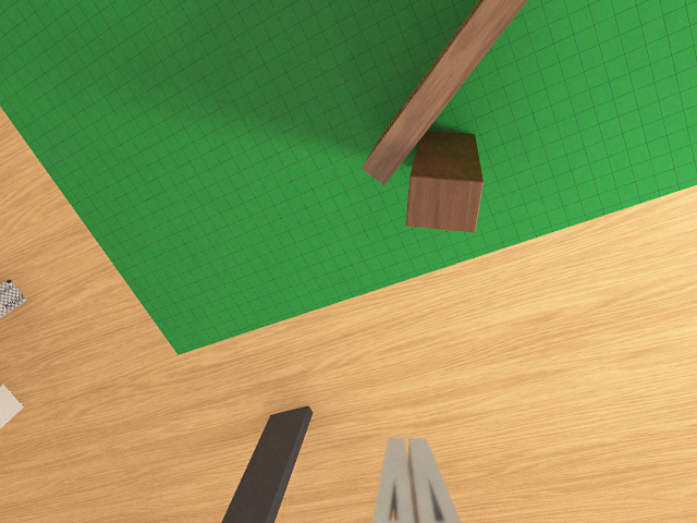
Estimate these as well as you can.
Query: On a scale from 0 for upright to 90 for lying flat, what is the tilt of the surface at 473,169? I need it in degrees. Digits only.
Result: 0
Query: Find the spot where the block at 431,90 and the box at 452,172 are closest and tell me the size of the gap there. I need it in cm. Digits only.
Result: 0.8
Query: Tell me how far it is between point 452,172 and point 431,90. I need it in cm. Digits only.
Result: 6.9
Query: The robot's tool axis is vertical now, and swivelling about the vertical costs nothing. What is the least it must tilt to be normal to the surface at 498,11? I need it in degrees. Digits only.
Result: 0
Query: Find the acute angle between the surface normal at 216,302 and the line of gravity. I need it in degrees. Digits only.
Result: 0
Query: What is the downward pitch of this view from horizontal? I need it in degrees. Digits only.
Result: 61
